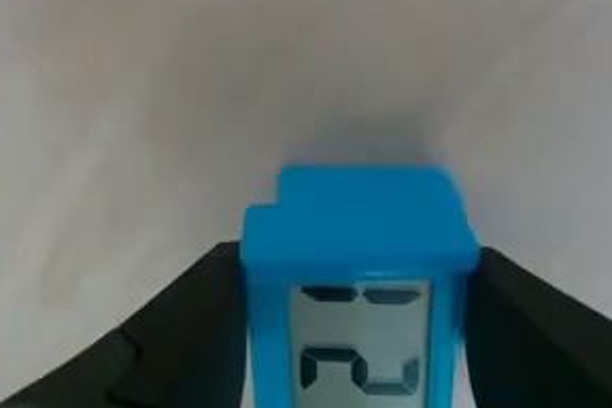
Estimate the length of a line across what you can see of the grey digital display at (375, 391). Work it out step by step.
Real size ≈ 2.2 cm
Endpoints: (294, 391), (426, 391)
Apparent size = 426 − 294 = 132 px
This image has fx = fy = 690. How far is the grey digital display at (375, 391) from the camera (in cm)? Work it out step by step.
Distance from the camera = focal length × real size ÷ apparent size = 690 × 2.2 ÷ 132 = 11.5 cm
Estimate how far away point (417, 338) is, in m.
0.110
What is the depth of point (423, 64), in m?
0.131
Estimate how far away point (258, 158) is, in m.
0.138
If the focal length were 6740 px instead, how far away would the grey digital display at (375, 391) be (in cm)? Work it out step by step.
Distance from the camera = focal length × real size ÷ apparent size = 6740 × 2.2 ÷ 132 = 112.3 cm
